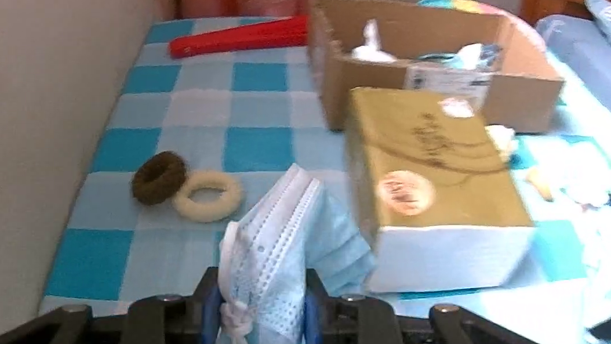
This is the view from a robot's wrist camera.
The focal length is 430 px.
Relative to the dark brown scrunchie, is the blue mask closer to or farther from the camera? Closer
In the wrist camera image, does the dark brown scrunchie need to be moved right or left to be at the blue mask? Right
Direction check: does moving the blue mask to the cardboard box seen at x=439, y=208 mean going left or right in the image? Right
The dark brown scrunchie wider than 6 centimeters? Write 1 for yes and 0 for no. 0
